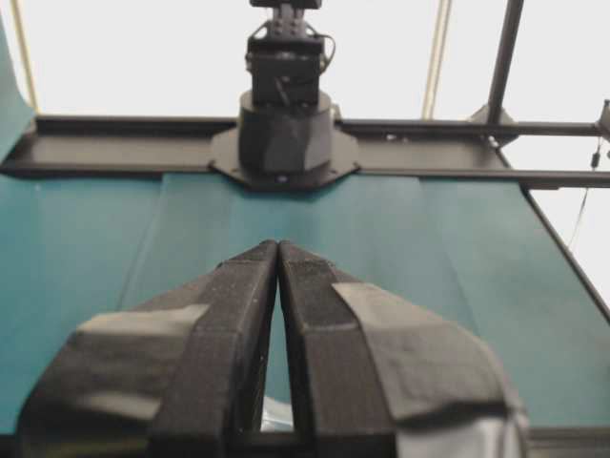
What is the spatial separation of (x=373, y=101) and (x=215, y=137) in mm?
491

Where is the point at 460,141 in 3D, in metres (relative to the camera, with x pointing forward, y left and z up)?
(0.910, -0.252, 0.124)

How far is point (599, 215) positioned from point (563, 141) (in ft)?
0.789

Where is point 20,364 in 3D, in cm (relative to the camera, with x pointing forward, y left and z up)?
(49.6, 22.4, -11.5)

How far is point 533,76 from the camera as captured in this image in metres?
1.218

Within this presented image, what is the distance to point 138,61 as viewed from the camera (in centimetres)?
124.8

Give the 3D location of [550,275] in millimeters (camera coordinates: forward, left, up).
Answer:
(619, -263, -52)

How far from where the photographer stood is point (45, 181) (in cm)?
78.3

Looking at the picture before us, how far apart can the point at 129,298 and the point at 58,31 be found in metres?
0.855

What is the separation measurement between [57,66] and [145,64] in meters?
0.187

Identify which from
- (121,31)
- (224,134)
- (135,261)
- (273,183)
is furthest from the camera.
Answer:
(121,31)

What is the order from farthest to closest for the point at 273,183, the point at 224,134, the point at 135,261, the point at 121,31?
the point at 121,31 → the point at 224,134 → the point at 273,183 → the point at 135,261

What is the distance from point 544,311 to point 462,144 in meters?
0.391

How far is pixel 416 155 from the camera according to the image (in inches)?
34.07

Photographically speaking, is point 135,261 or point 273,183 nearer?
point 135,261

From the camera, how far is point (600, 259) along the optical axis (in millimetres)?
649

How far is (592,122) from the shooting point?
0.983 meters

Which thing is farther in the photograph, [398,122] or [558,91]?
[558,91]

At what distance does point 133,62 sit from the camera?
1.250 m

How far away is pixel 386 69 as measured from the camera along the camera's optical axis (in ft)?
4.054

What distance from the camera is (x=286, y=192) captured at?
0.764 m

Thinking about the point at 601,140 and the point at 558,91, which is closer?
the point at 601,140

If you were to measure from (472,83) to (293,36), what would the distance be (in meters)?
0.653
